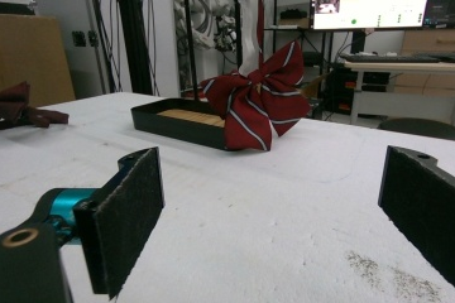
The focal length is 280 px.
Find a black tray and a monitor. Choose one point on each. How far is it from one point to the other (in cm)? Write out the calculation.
Black tray: at (196, 133), depth ~ 35.6 cm
Monitor: at (345, 15), depth ~ 154.0 cm
Offset in the image plane ~ 97.9 cm
Depth offset = 154.0 - 35.6 = 118.4 cm
Distance = sqrt(offset in the image plane**2 + depth offset**2) = sqrt(97.9**2 + 118.4**2) = 153.6 cm
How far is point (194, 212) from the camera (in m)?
0.224
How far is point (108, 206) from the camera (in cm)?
6.3
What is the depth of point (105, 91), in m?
2.131
